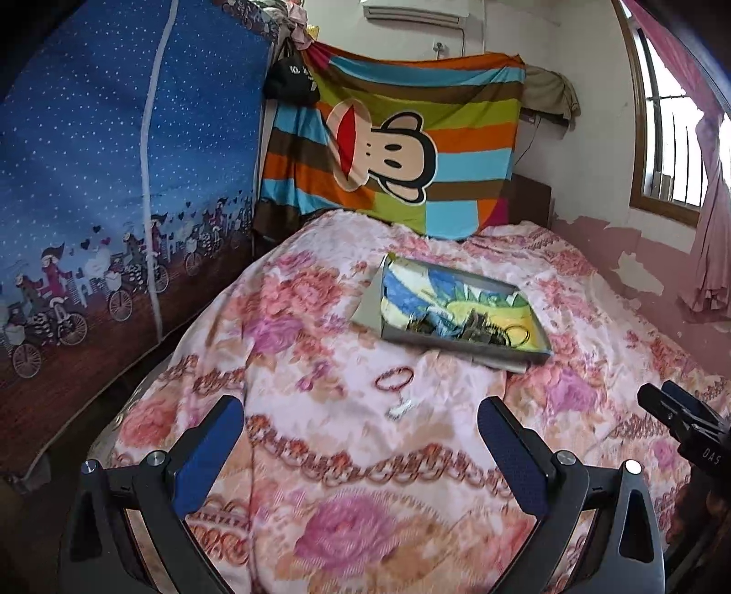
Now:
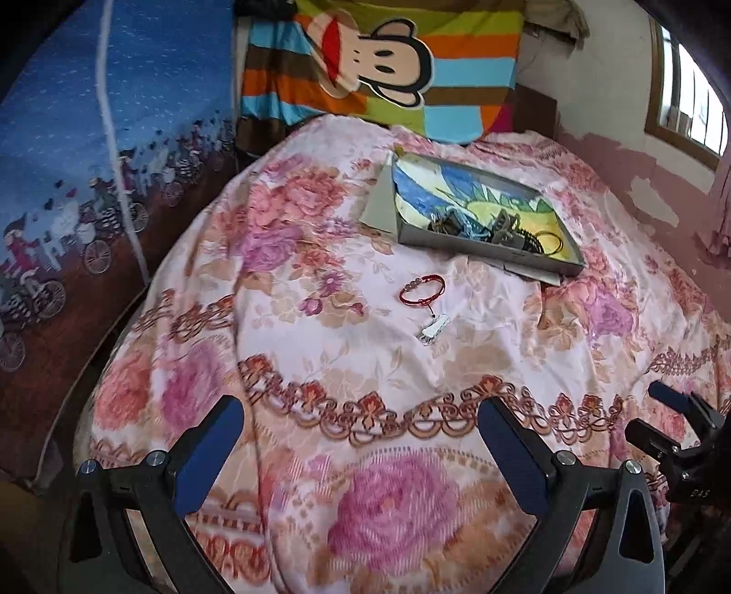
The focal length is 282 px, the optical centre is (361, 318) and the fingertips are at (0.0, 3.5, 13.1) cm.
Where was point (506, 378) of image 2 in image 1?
[446, 445]
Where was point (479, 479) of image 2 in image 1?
[413, 515]
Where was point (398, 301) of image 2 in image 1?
[373, 387]
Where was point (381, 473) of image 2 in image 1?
[341, 505]
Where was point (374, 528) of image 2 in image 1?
[331, 542]
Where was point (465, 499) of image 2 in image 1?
[401, 528]
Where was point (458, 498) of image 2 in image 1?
[396, 527]
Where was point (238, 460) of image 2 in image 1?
[237, 478]
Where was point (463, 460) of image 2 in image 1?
[404, 501]
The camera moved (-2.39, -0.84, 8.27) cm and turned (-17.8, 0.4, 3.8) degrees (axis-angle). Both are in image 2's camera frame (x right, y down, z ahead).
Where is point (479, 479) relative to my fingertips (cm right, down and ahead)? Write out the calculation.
Same point in image 1: (413, 515)
Lens distortion: too large to triangulate
Estimated depth ≈ 14.5 cm
Right of the camera ≈ 7.4 cm
Down from the camera ≈ 10.2 cm
Offset = (right, down, depth) - fingertips = (7.4, 10.2, 14.5) - (0.0, 3.5, 13.1) = (7.4, 6.7, 1.4) cm
Between the fingers? no
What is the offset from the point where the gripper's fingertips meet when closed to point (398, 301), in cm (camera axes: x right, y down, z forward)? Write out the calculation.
Same point in image 1: (373, 387)
Lens distortion: small
With the camera's turn undone = (373, 387) rotated by (17.8, -0.4, -3.8) degrees = (372, 297)
Shift in x = 372 - 398 = -26 px
Pixels from centre = 372 - 361 = 11 px
Depth = (focal length × move right - pixels from centre × move ahead) / shift = (282 × (-2.39) - 11 × 8.27) / (-26) = (-673.98 - 90.97) / (-26) = -764.95 / (-26) = 29.4 cm
Right of the camera = (x - centre x) × depth / focal length = (398 - 361) × 29.4 / 282 = 3.9 cm
Down from the camera = (y - centre y) × depth / focal length = (301 - 318) × 29.4 / 282 = -1.8 cm
Offset = (right, down, depth) - fingertips = (3.9, -1.8, 29.4) - (0.0, 3.5, 13.1) = (3.9, -5.3, 16.3) cm
Between the fingers? no
